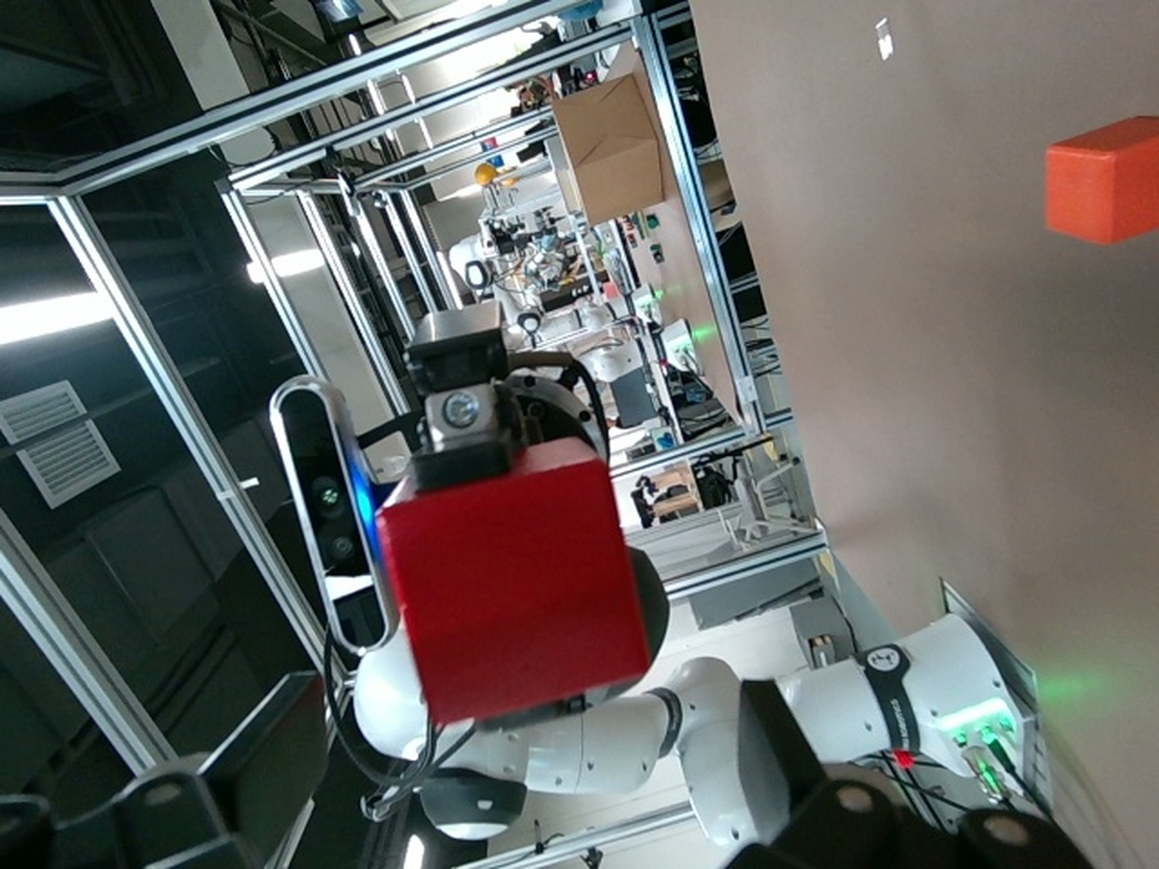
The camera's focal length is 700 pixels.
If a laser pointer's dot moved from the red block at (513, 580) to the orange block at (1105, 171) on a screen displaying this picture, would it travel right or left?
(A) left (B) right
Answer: (B)
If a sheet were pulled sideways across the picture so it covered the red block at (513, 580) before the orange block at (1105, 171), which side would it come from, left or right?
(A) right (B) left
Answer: (B)
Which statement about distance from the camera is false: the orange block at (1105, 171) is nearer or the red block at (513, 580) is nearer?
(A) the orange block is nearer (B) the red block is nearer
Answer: (A)
